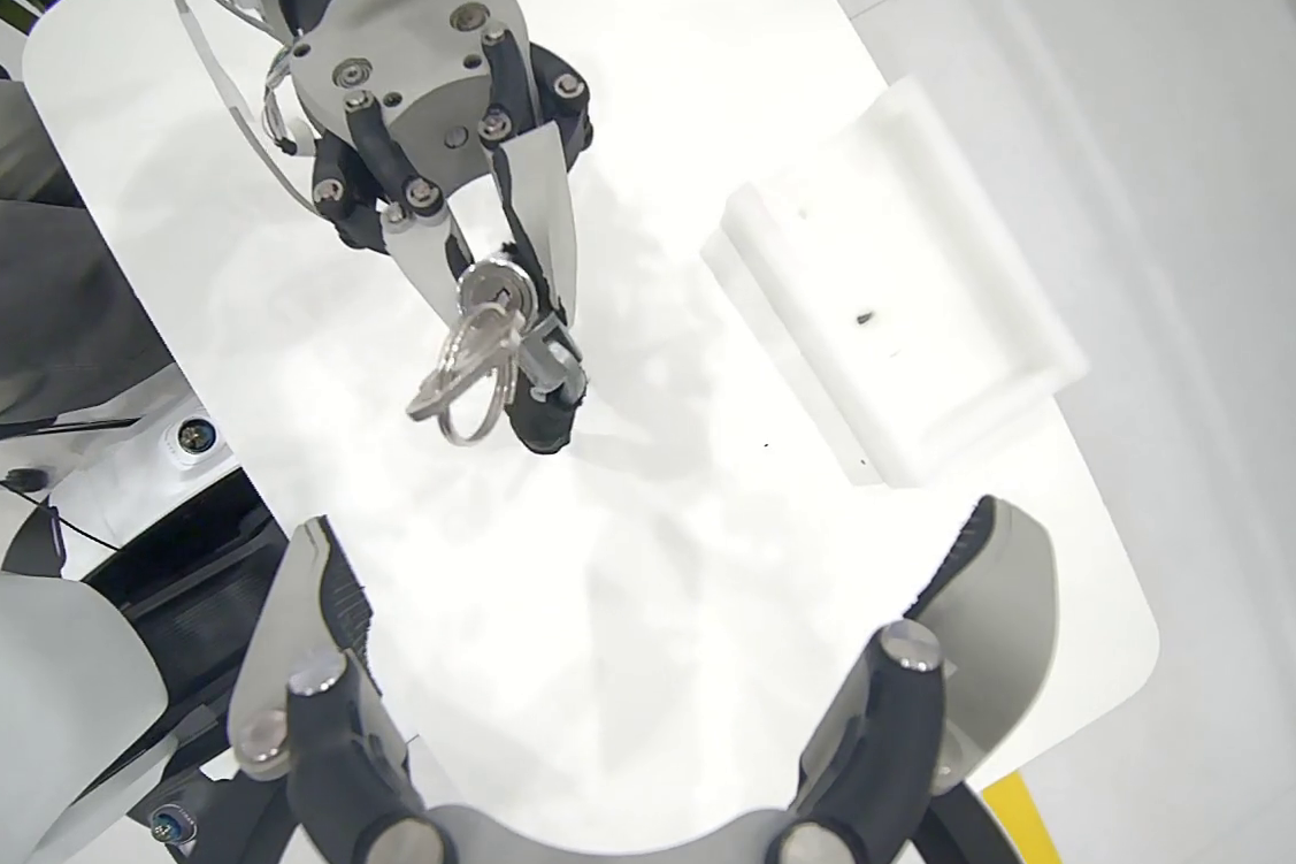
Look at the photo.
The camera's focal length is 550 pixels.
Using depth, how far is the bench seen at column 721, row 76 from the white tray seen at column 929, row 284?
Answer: 22.9 centimetres.
